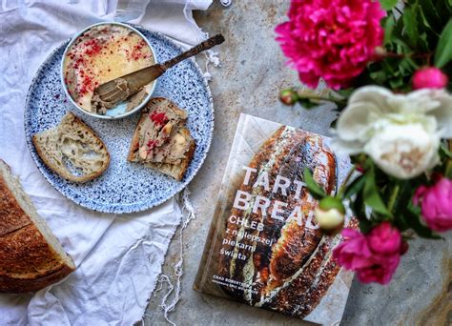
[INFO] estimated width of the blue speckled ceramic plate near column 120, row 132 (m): 0.25
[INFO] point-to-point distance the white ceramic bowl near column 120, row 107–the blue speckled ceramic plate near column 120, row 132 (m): 0.05
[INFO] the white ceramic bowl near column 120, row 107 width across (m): 0.13
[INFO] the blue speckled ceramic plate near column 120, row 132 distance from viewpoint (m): 1.25
